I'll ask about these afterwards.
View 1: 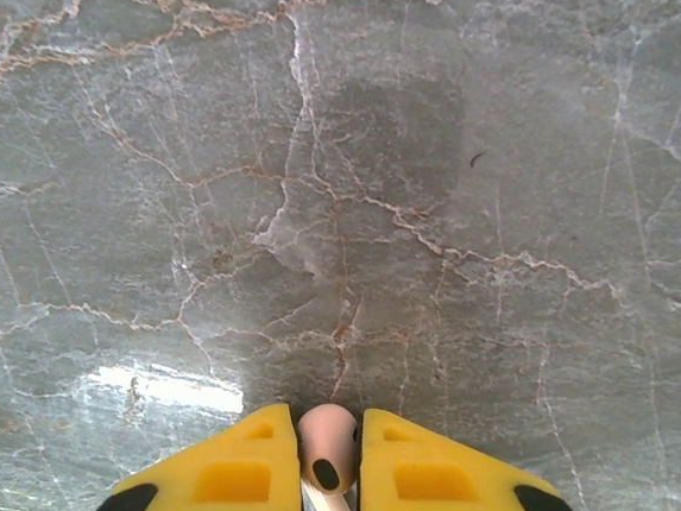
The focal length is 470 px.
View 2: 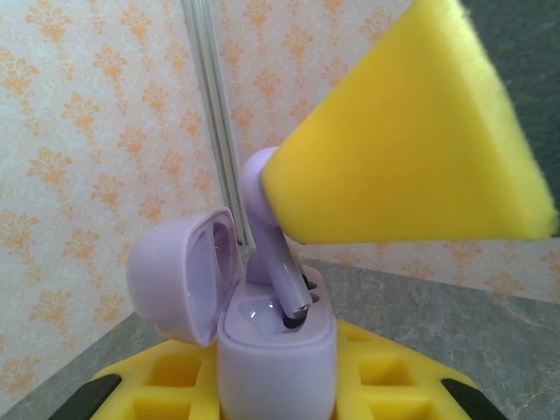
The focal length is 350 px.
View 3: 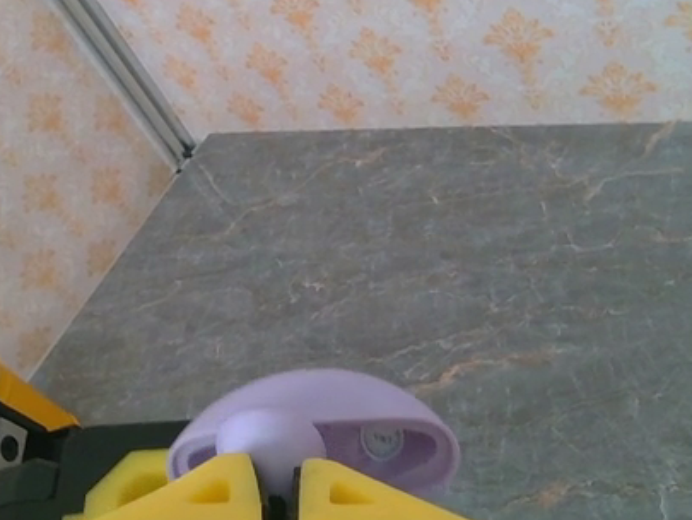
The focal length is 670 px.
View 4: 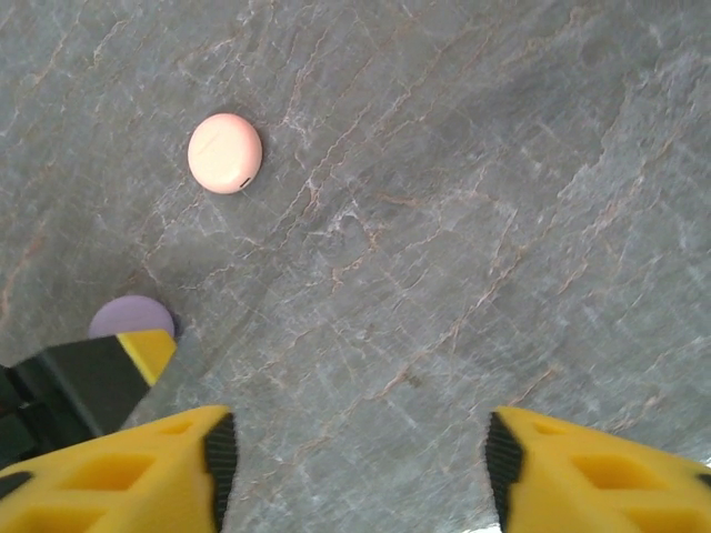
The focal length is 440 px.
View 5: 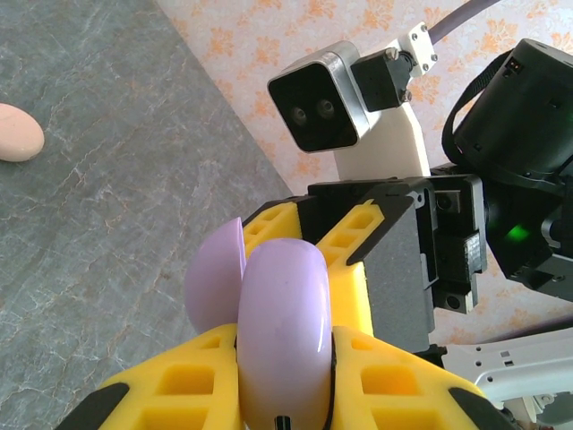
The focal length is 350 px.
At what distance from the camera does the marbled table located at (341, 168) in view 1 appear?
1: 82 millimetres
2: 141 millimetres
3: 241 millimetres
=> 1
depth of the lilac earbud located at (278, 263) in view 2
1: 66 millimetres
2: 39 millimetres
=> 1
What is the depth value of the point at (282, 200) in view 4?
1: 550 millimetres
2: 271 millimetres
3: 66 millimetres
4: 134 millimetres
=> 2
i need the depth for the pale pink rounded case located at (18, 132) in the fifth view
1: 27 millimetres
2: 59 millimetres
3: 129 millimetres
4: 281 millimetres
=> 4
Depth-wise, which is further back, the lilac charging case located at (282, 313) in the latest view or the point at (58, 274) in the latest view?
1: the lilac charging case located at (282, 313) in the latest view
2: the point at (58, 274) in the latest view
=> 2
